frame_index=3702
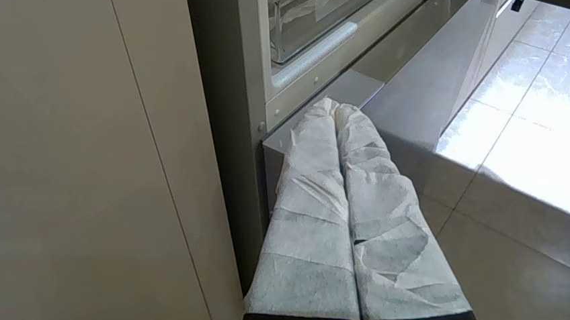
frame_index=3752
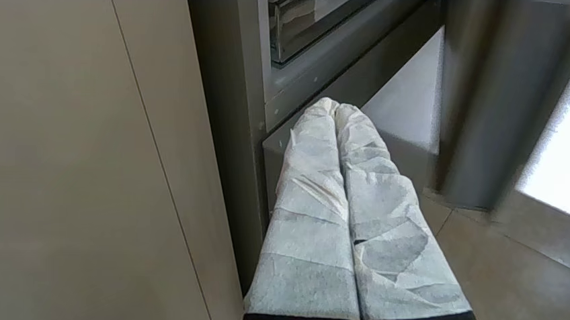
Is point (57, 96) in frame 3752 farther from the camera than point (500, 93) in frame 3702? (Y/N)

N

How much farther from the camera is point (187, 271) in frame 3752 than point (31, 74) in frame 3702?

10.5 inches

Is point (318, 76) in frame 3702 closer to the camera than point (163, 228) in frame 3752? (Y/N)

N

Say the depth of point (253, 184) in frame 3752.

22.3 inches

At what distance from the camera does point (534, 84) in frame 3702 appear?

66.7 inches

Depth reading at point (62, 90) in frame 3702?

13.1 inches

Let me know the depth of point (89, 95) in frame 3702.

13.8 inches

